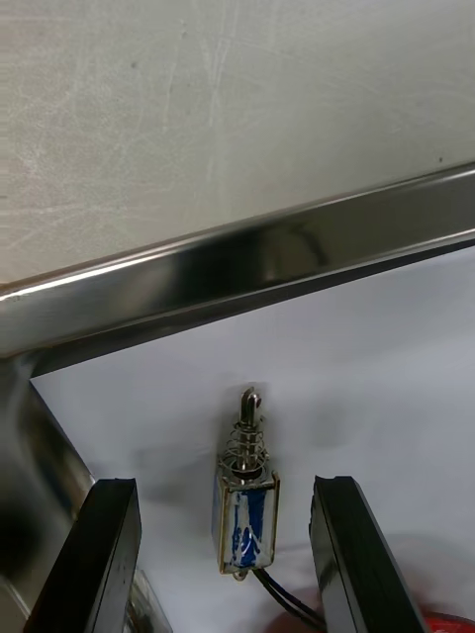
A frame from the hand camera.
Q: Between the surface at (292, 100) and the metal tray at (246, 262), how far is it? Give it in inches. Number only.
A: 1.7
Q: how far away is the surface at (67, 438) from the surface at (149, 18)
Give it in inches. Number only.
A: 4.0
Q: Which one is closer to the lens, the metal tray at (246, 262) or the surface at (94, 213), in this image?
A: metal tray at (246, 262)
Q: What depth would a depth sensor at the camera report for the surface at (450, 443)? Give it in inches. Number only.
A: 4.6
Q: Range to the surface at (149, 18)? Give it in inches. Number only.
A: 3.1
Q: How distant is the surface at (342, 478) from the surface at (450, 443)? Give it in inches. Number only.
A: 1.5
